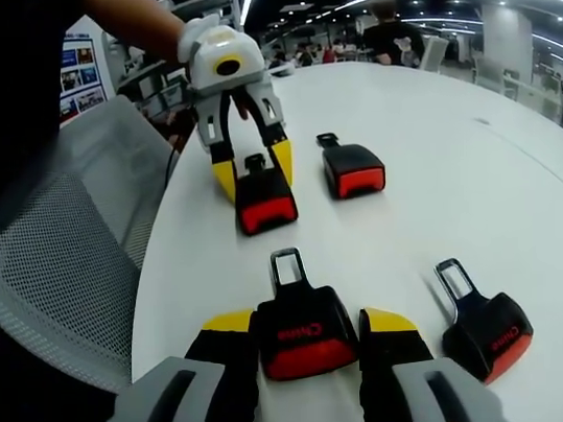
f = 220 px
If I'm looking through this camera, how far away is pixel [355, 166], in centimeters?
20.0 cm
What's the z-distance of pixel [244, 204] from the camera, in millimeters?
194 mm
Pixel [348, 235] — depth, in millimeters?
177 mm
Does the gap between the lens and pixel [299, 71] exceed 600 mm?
Yes
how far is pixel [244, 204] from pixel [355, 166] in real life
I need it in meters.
0.109 m
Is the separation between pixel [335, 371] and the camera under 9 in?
Yes
